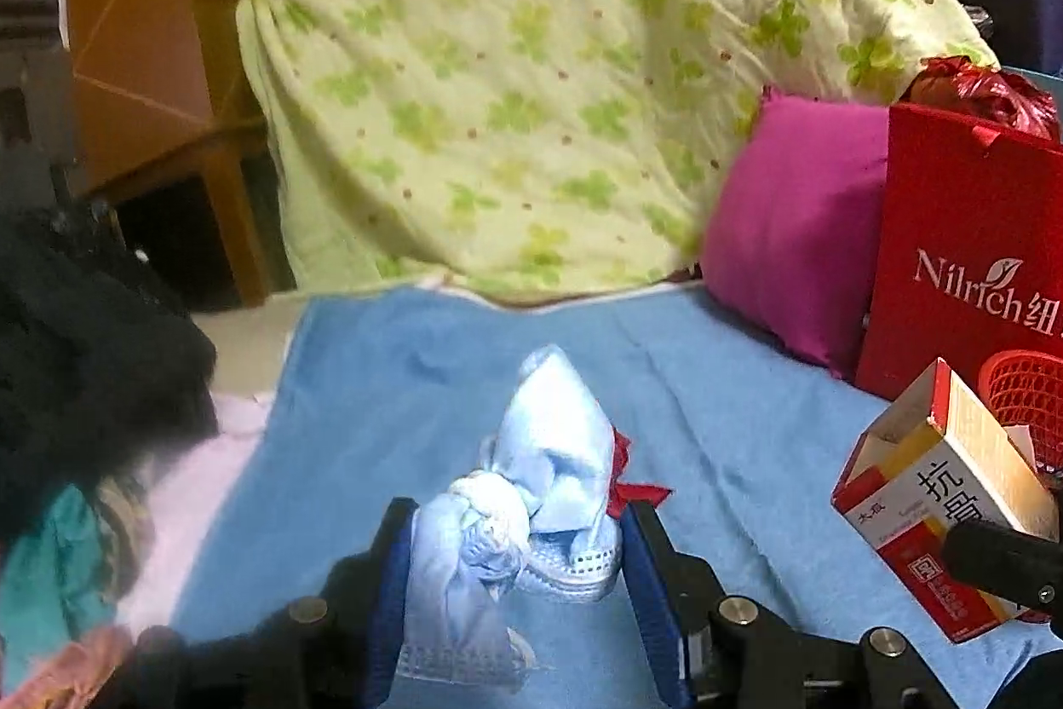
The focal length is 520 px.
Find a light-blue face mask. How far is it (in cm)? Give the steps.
Pixel: (528, 525)
Edges: (423, 505), (618, 527)
Span in pixels = √((618 − 423)² + (527 − 505)²) = 196 px
Actual span ≈ 4.4 cm
Distance from the camera = focal length × actual span / span in pixels = 520 × 4.4 / 196 = 11.7 cm
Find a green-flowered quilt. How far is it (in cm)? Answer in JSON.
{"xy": [509, 79], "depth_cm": 97.6}
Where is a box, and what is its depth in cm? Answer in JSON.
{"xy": [935, 464], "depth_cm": 10.9}
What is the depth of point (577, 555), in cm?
11.0
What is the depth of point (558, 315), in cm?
82.5
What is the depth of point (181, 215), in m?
0.91
